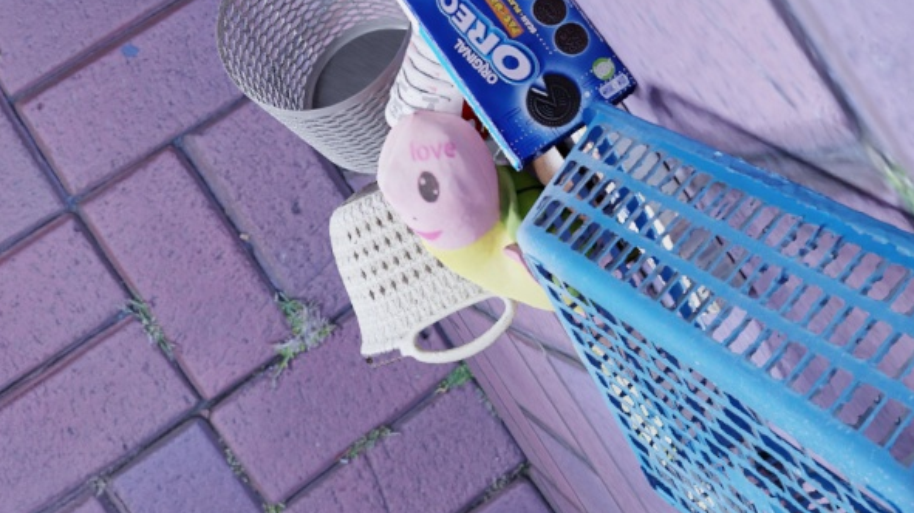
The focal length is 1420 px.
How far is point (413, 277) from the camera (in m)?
1.115
